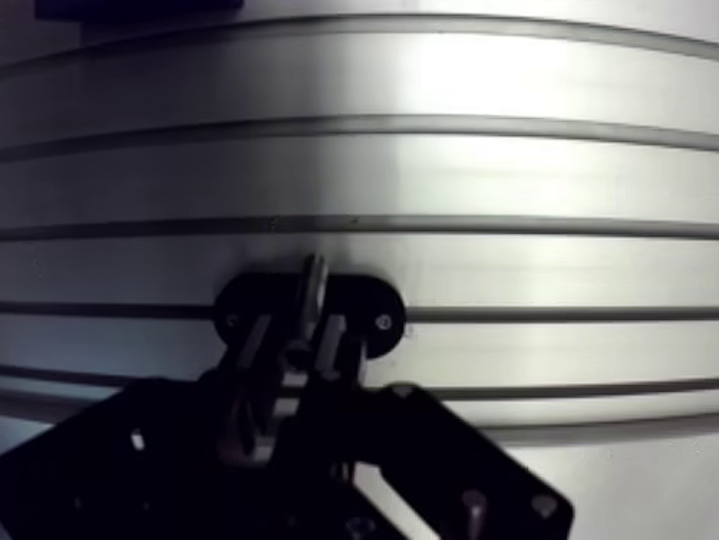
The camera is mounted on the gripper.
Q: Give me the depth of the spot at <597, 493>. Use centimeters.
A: Close to 31.2 cm.
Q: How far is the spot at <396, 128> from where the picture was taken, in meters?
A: I'd estimate 0.264 m.
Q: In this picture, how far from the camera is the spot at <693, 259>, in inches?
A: The depth is 10.5 in.
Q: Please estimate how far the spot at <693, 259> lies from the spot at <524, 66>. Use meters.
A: Looks like 0.143 m.
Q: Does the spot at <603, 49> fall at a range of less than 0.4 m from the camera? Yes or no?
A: Yes
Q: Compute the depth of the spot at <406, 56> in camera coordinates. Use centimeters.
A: It's about 24.8 cm away.
